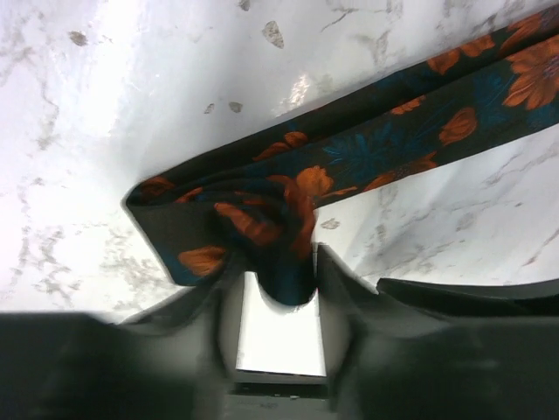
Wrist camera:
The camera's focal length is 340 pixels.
Quick sanity check: is the fabric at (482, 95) closer than 2.4 in to the end effector tips?
no
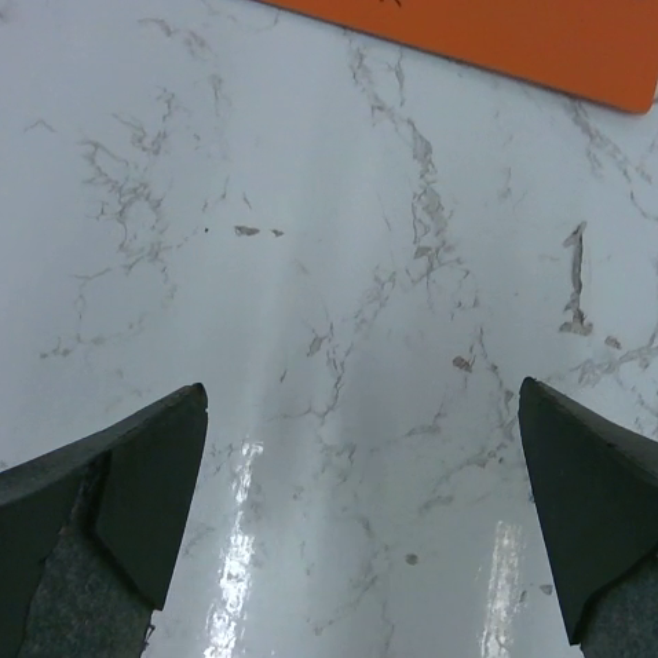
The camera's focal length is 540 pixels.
Quick sanity check: is the orange notebook closer than 5 in to the end effector tips?
no
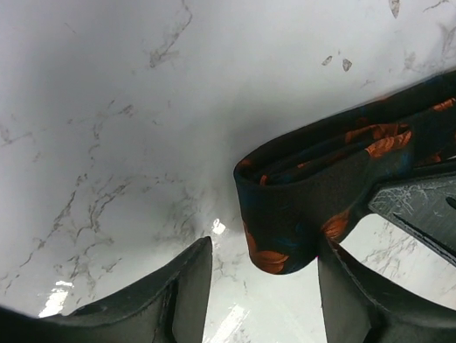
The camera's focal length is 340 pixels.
Quick sanity check: is the fabric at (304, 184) closer than 0.68 in to the end effector tips?
no
